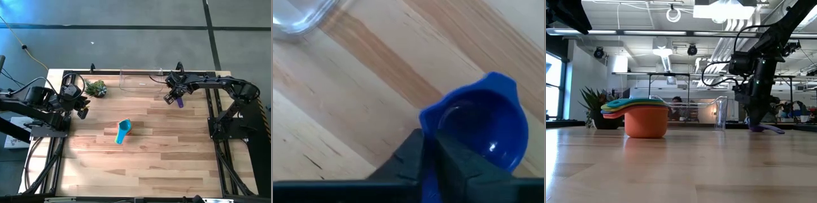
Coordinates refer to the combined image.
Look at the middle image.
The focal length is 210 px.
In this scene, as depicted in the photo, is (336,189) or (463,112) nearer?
(336,189)

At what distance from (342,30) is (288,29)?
0.031m

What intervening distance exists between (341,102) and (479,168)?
90 millimetres

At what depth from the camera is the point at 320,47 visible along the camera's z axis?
0.399 feet

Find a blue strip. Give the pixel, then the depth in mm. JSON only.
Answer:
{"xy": [428, 190], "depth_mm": 106}

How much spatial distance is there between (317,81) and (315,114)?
0.065 ft

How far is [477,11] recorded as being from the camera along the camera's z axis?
127 millimetres

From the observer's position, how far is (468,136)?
125 millimetres

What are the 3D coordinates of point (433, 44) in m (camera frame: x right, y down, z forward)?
(0.015, -0.035, 0.126)

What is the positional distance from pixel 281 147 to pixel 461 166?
110 millimetres

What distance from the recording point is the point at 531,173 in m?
0.137

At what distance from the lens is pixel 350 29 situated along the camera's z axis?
12.2cm

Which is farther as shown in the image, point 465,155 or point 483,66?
point 483,66

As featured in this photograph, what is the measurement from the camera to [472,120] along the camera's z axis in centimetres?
12.5

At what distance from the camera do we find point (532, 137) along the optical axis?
0.443 feet

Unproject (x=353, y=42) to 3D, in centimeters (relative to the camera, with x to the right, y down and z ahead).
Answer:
(-3.3, -3.5, 12.3)

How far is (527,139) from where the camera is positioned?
0.113 m

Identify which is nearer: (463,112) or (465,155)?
(465,155)
